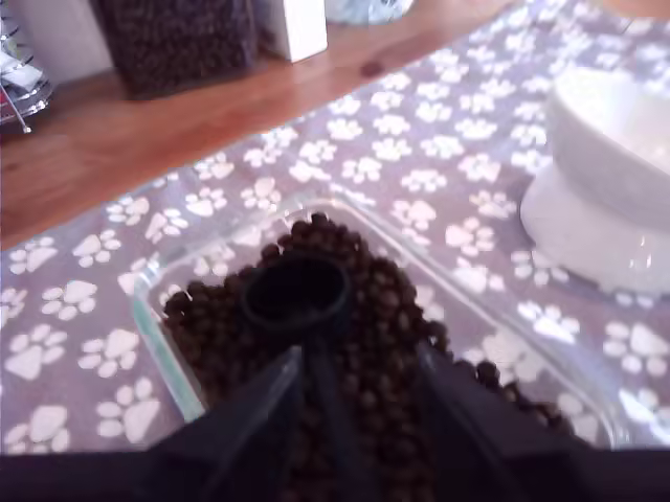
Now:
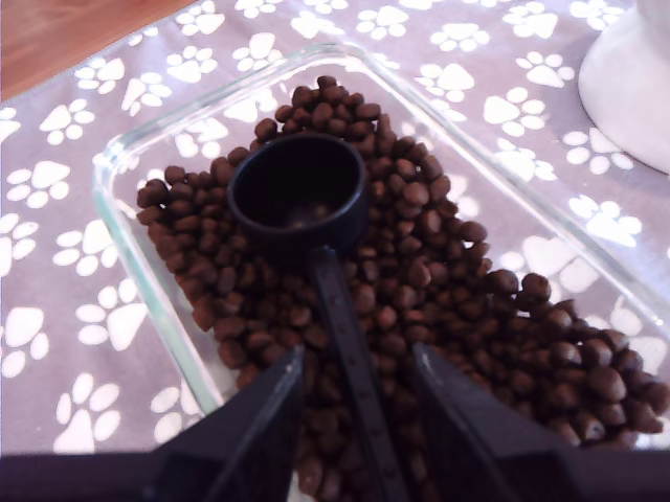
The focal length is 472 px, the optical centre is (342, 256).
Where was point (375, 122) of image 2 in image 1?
[356, 246]
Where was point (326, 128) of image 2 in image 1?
[317, 250]
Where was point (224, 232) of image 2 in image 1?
[234, 332]
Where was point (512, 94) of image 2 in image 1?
[467, 224]
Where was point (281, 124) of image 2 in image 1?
[282, 248]
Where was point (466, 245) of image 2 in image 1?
[432, 340]
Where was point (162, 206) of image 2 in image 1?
[183, 313]
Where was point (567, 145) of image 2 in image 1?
[514, 262]
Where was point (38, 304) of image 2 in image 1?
[63, 402]
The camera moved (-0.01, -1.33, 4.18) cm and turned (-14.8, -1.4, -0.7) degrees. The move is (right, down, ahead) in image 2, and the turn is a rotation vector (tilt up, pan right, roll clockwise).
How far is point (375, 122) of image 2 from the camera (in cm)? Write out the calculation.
Match in image 1: (356, 246)
Lens distortion: small
Corrected for the turn = (356, 246) rotated by (14.8, 1.4, 0.7) degrees = (369, 121)
Disparity in x = 369 - 375 = -6 px, too small to triangulate
Depth by eye ≈ 19.0 cm
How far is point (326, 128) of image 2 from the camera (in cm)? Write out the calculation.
Match in image 1: (317, 250)
Lens distortion: small
Corrected for the turn = (317, 250) rotated by (14.8, 1.4, 0.7) degrees = (329, 125)
Disparity in x = 329 - 326 = 3 px, too small to triangulate
Depth by eye ≈ 19.1 cm
